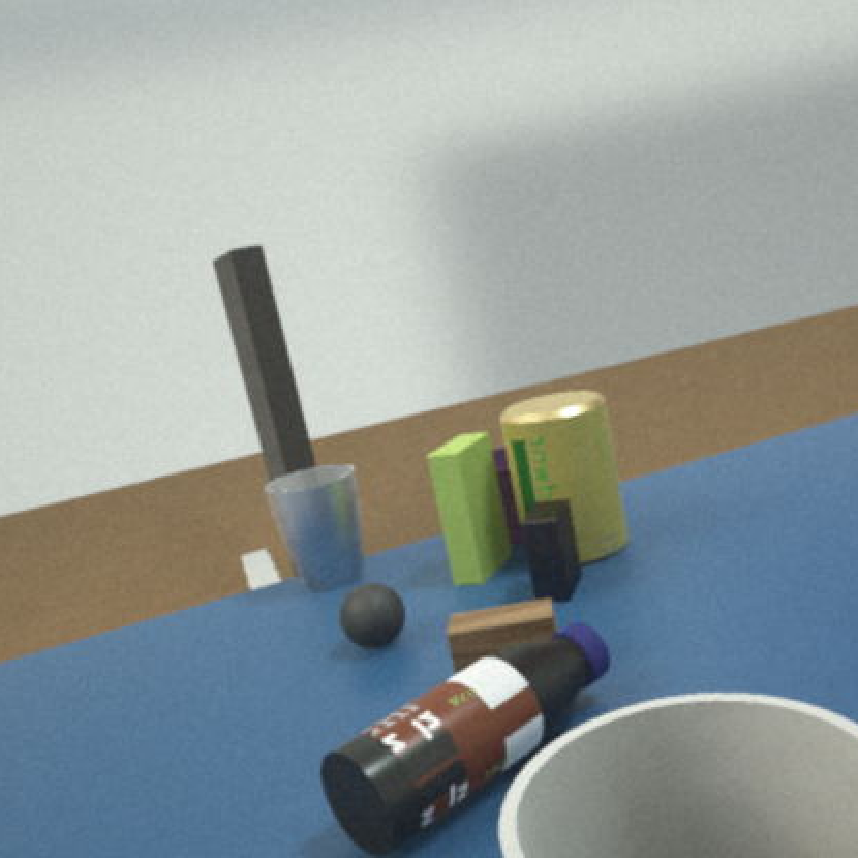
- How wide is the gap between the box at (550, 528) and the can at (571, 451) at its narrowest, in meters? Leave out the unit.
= 0.013
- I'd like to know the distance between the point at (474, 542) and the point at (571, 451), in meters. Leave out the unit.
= 0.091
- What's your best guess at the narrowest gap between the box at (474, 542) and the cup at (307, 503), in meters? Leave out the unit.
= 0.077
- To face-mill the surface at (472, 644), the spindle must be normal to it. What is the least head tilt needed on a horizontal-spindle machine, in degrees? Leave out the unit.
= 0
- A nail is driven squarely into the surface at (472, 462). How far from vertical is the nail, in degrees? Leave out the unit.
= 90
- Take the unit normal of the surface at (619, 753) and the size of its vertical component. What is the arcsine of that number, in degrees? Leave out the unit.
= 1
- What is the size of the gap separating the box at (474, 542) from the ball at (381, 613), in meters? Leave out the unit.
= 0.071
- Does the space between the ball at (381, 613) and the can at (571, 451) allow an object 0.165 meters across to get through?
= no
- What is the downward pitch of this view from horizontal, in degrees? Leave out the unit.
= 11
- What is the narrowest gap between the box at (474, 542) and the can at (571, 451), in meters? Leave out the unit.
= 0.013
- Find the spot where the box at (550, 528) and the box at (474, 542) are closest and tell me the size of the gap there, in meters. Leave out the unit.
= 0.046
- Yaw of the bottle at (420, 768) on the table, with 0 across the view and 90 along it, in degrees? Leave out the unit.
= 41
